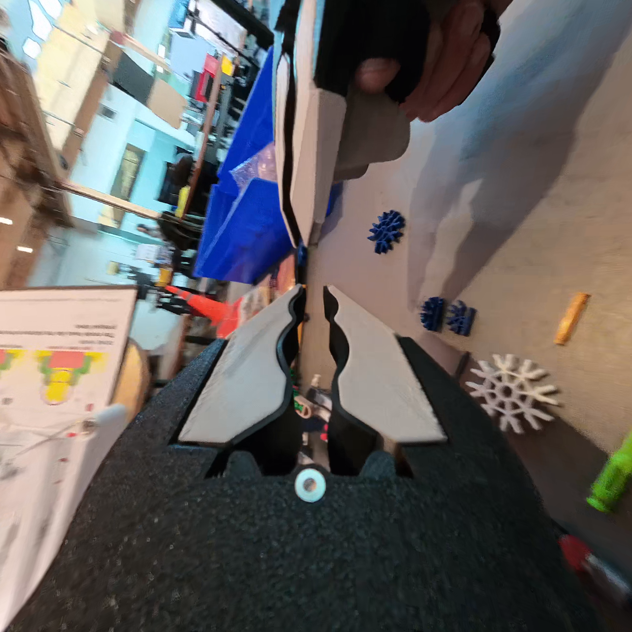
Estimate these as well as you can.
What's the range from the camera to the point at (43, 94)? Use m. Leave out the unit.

4.431

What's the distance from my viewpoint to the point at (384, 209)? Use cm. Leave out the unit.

24.7

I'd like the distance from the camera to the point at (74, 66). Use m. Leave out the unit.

4.704

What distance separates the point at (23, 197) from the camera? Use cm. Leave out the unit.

461.6

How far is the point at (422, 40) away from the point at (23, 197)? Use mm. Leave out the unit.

7100

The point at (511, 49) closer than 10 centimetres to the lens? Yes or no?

no

